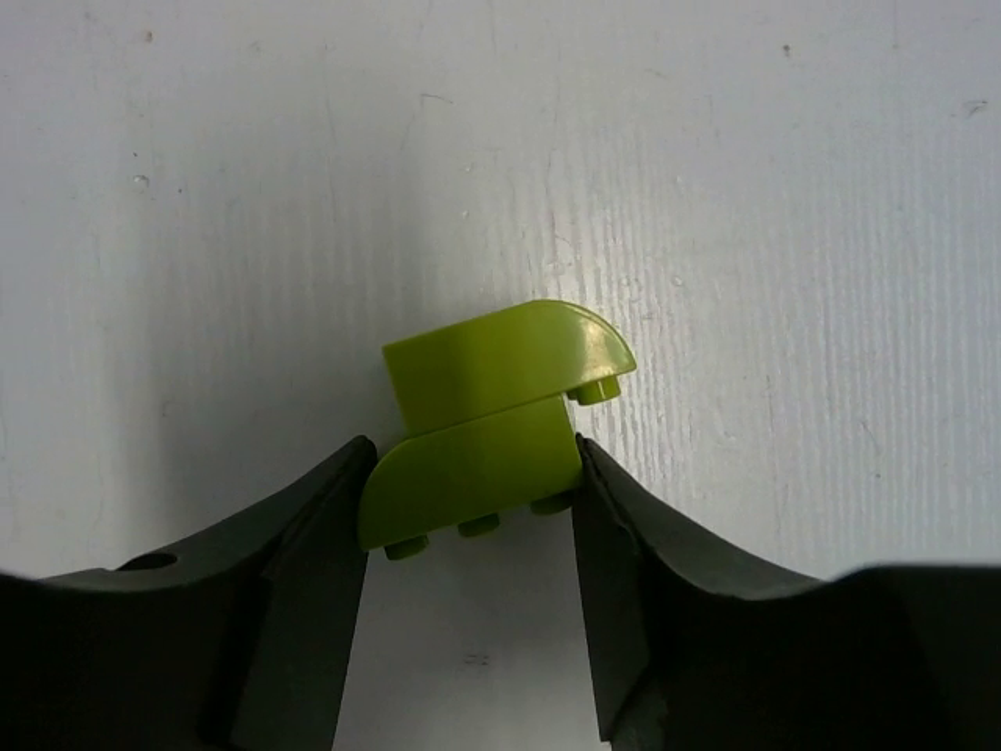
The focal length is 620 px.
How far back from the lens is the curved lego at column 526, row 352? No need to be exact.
I'd estimate 12 cm.
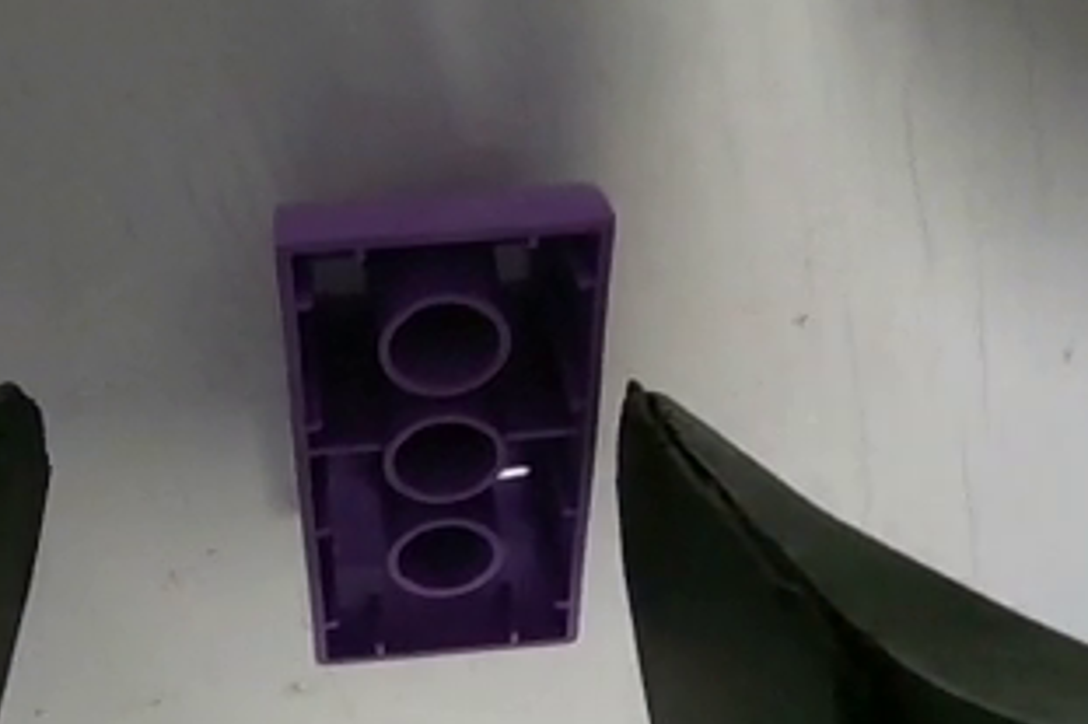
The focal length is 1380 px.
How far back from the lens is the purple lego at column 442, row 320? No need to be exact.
I'd estimate 14 cm.
